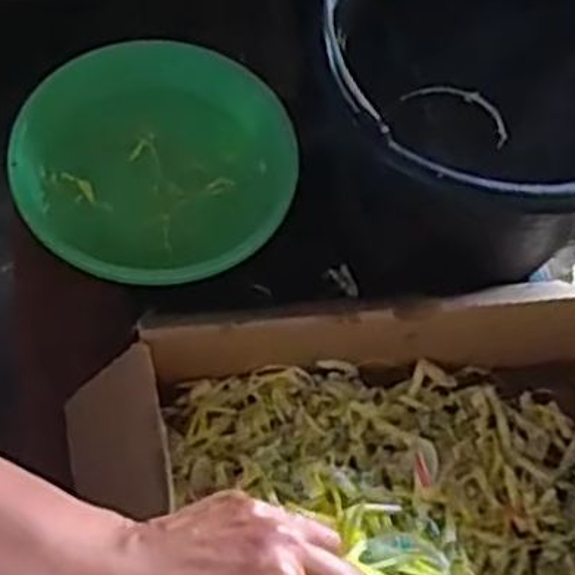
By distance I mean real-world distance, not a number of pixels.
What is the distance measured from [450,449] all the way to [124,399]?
245mm

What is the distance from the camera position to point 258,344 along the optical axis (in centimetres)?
70.1

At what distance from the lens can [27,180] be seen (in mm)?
770

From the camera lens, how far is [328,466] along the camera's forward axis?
0.70 m

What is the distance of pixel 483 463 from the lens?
29.24 inches

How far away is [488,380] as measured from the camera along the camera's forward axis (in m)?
0.80

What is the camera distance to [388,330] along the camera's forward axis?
70.5 cm

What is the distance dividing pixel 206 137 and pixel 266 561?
48.7cm

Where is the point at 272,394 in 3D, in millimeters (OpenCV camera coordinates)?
(-13, 80, 748)

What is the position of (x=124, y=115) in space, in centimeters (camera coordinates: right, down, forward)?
(-14.5, -15.3, 84.0)

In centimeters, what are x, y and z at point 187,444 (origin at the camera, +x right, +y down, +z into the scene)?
(-7.6, 11.6, 72.4)

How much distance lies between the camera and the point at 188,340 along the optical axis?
0.68 m

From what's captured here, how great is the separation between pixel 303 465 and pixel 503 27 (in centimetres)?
36.0

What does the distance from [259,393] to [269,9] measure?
111.5cm

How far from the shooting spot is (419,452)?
2.342ft

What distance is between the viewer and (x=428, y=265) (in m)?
0.80

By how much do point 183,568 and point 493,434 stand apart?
384 millimetres
